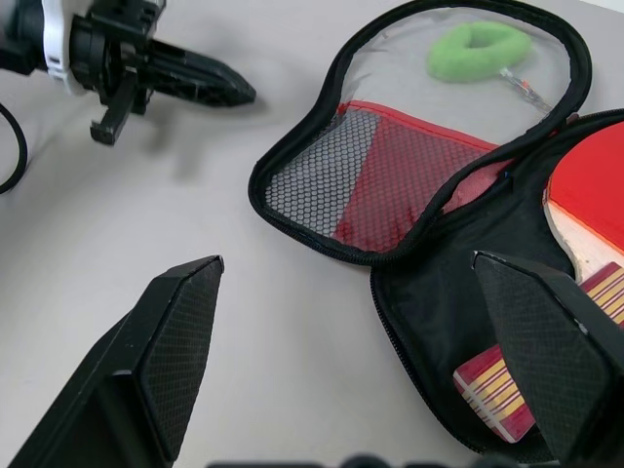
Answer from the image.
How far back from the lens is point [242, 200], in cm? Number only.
25.6
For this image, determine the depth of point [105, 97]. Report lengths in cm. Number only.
24.5
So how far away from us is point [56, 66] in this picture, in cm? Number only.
22.3
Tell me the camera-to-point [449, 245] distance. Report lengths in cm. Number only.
21.3
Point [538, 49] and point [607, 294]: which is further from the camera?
point [538, 49]
